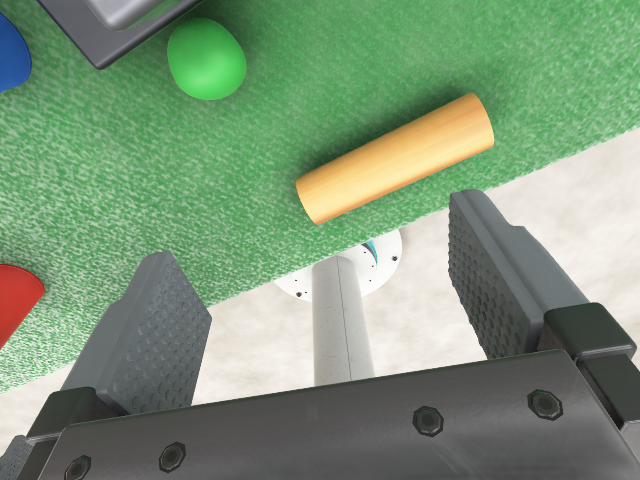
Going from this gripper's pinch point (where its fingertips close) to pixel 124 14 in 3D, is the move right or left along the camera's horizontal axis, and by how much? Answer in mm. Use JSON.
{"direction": "left", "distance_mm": 96}

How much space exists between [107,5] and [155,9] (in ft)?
0.072

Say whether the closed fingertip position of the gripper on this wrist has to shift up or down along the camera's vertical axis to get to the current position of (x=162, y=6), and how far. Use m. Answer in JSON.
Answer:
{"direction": "up", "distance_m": 0.134}

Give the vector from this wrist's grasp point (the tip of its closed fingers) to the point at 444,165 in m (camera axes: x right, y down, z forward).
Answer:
(0.116, -0.077, 0.201)

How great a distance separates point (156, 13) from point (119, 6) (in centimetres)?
3.5

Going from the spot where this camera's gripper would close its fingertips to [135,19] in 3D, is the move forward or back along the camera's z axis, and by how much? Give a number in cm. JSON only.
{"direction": "forward", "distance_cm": 5.3}

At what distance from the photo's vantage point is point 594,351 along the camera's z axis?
65mm

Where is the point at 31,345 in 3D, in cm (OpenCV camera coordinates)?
(-43.9, 16.1, 54.8)

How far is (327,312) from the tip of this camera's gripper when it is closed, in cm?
96.8

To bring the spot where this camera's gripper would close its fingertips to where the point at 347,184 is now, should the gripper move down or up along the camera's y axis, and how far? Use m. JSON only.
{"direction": "up", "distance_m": 0.061}

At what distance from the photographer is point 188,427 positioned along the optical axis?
6.5 centimetres

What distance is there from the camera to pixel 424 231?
1.392 m

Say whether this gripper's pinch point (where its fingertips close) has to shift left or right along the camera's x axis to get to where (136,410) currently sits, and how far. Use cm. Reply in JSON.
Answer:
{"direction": "left", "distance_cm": 4.6}

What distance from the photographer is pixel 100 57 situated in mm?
281

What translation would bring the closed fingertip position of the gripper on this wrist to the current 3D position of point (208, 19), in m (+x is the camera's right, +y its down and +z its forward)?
(-0.084, -0.177, 0.144)

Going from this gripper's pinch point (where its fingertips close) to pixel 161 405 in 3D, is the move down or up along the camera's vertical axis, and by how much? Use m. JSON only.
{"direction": "down", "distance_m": 0.039}

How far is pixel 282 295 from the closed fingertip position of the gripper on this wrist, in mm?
1478

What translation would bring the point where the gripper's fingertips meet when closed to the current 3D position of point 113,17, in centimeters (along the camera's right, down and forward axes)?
(-10.2, -12.0, 4.9)

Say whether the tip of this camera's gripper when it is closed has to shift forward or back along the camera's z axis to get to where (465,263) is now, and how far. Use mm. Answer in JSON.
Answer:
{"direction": "back", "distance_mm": 19}
